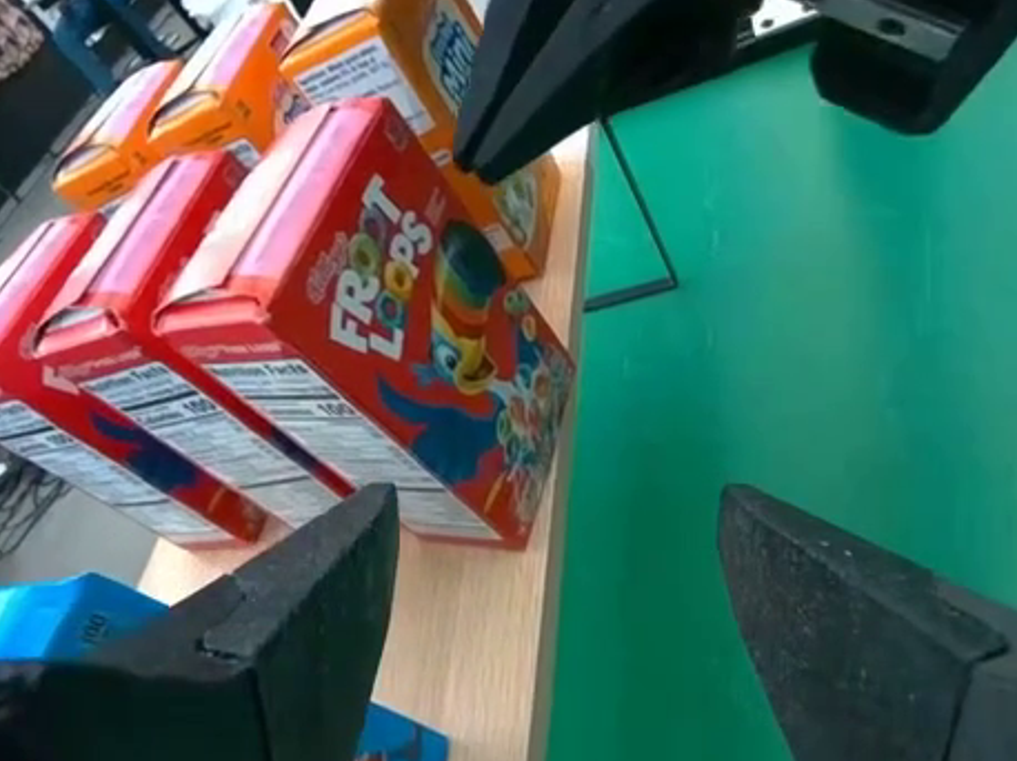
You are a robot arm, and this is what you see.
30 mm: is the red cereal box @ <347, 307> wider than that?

yep

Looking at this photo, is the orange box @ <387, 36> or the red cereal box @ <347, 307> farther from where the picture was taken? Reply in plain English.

Of the orange box @ <387, 36> and the red cereal box @ <347, 307>, the more distant from the viewpoint is the orange box.

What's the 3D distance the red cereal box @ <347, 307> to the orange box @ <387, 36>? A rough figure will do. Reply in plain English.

The orange box @ <387, 36> lies at a distance from the red cereal box @ <347, 307> of about 0.11 m.

